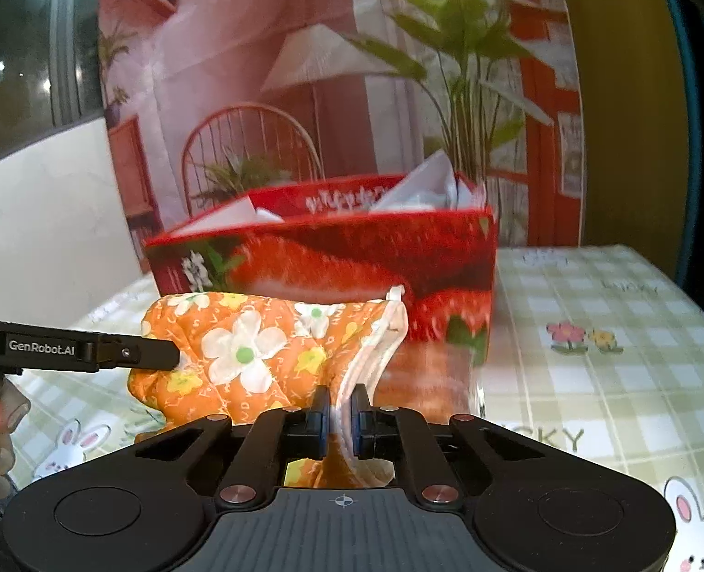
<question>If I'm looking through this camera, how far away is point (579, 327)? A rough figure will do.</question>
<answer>288 millimetres.</answer>
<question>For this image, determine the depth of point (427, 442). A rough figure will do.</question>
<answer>74 millimetres.</answer>
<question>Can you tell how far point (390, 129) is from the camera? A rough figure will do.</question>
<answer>588 millimetres.</answer>
